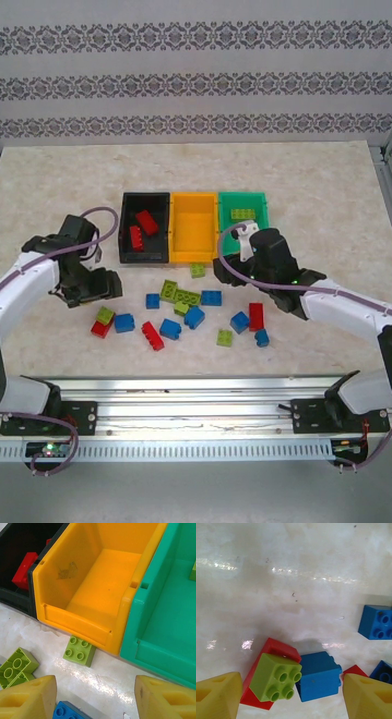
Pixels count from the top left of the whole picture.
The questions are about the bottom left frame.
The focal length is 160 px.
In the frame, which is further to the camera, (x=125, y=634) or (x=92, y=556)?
(x=92, y=556)

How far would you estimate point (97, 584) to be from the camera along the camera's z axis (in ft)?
0.83

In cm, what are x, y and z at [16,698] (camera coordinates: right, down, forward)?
(-3.6, 3.4, 7.0)

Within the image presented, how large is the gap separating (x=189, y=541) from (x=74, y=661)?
21.2 centimetres

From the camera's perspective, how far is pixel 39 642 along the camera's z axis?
9.35 inches

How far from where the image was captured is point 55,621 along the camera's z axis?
0.20 m

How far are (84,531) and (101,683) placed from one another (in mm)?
211

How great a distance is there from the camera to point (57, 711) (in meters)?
0.17

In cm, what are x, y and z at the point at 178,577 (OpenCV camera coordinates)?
(11.0, -5.9, 22.3)

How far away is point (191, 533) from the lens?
0.20 m

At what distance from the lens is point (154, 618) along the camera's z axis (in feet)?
0.67

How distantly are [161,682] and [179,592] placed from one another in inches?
6.60

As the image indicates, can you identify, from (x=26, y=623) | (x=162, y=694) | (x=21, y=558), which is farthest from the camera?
(x=21, y=558)

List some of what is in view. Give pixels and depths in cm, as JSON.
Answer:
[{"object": "green bin", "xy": [176, 629], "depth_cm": 19.3}, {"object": "orange bin", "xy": [98, 572], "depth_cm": 26.4}, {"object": "black bin", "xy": [5, 590], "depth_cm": 23.9}]

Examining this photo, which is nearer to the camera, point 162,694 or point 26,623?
point 162,694

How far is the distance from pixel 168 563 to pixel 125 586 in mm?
69

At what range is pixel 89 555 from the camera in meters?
0.26

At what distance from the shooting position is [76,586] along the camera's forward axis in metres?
0.25
